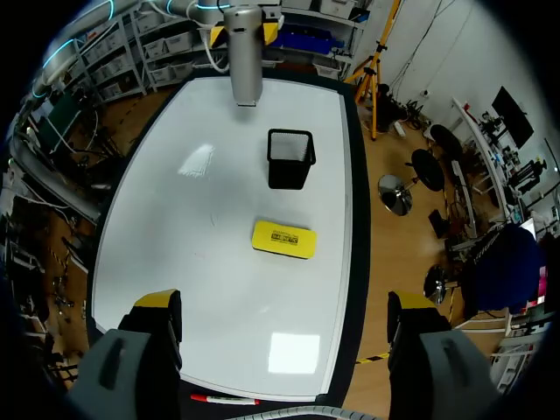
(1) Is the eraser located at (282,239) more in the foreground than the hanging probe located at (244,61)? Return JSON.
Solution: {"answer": false}
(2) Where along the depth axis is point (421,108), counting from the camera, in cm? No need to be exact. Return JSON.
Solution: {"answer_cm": 182}
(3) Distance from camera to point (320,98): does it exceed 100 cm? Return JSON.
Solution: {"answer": false}
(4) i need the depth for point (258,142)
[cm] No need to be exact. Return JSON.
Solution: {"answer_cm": 42}
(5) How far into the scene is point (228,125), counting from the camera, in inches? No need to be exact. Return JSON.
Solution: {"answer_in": 17}
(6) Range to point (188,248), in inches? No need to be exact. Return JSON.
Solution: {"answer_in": 12}
